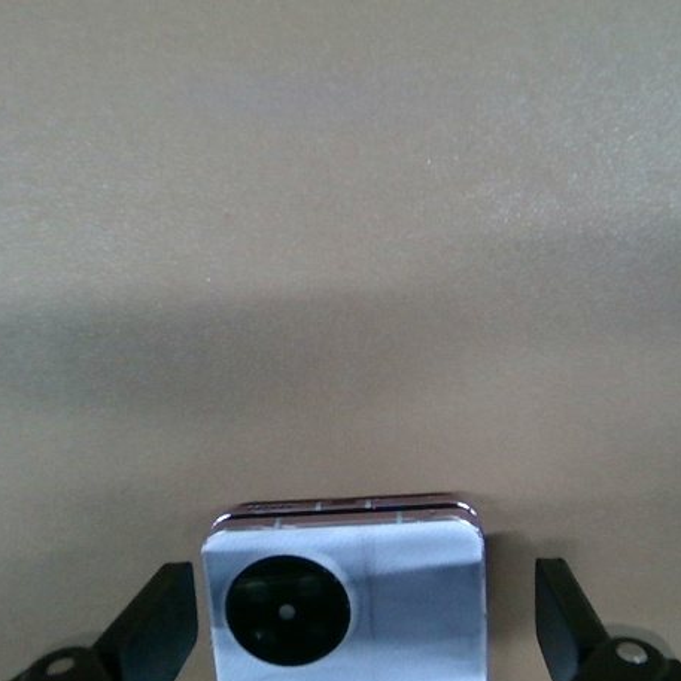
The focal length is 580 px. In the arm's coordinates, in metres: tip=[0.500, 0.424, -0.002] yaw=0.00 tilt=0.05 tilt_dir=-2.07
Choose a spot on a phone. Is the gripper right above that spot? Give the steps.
Phone: pixel (349, 602)
Going straight down, the gripper lands at: (366, 569)
Offset right in the image ≈ -0.002 m
Offset up in the image ≈ 0.002 m
Image right, in the arm's axes = (cos(yaw), sin(yaw)) = (cos(0.00), sin(0.00)) = (1.000, 0.000)
Image up, in the arm's axes = (-sin(yaw), cos(yaw)) = (0.000, 1.000)
Move = offset right · image right + offset up · image up = -0.002 · (1.000, 0.000) + 0.002 · (0.000, 1.000) = (-0.002, 0.002) m
New position = tip + move = (0.500, 0.424) + (-0.002, 0.002) = (0.498, 0.426) m
Distance to move = √((-0.002)² + 0.002²) = 0.003 m
Lined up (within 0.02 m)? 0.003 < 0.02, so yes
